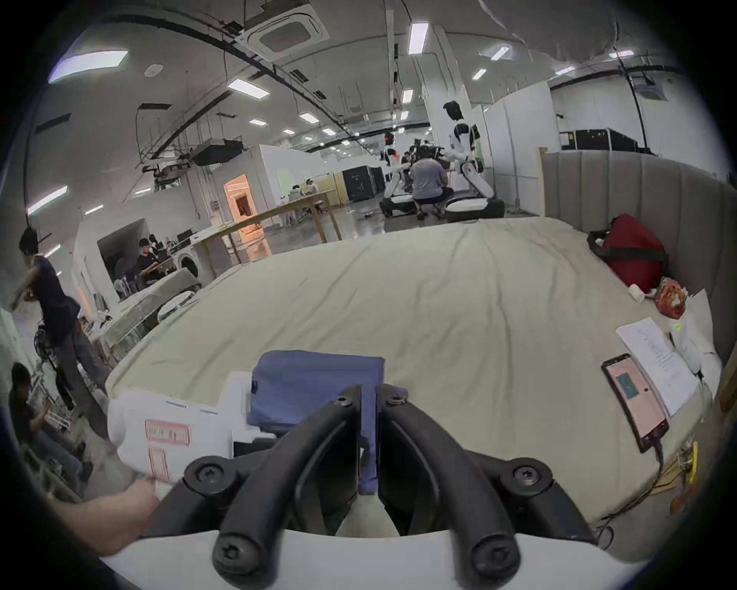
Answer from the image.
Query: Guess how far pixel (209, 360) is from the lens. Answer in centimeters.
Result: 43.6 centimeters
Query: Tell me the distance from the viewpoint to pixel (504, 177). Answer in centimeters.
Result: 270.5 centimeters
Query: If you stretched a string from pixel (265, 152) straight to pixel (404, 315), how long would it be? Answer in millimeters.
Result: 7722 millimeters
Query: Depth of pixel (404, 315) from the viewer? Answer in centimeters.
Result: 44.1 centimeters
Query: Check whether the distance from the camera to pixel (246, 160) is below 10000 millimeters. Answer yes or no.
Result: Yes
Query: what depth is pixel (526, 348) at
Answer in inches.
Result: 11.1 inches
